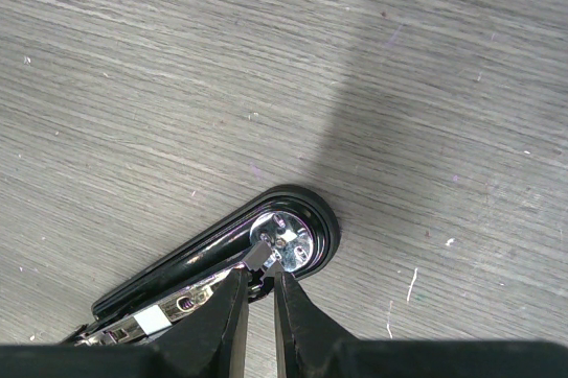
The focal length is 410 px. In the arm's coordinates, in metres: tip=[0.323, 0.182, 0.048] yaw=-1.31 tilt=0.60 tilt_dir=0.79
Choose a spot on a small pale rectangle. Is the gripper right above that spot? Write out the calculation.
Small pale rectangle: at (151, 319)
Going straight down, the gripper lands at: (284, 249)
Error right in the picture ≈ -0.057 m
Error up in the picture ≈ -0.035 m
Picture right, in the arm's axes = (cos(yaw), sin(yaw)) = (cos(-1.31), sin(-1.31)) = (0.258, -0.966)
Picture up, in the arm's axes = (-sin(yaw), cos(yaw)) = (0.966, 0.258)
Move = error right × picture right + error up × picture up = -0.057 × (0.258, -0.966) + (-0.035) × (0.966, 0.258) = (-0.049, 0.046) m
Goal = tip + move = (0.323, 0.182) + (-0.049, 0.046) = (0.274, 0.228) m
Length of the move = √((-0.049)² + 0.046²) = 0.067 m
Lined up (within 0.02 m)? 0.067 ≥ 0.02, so no
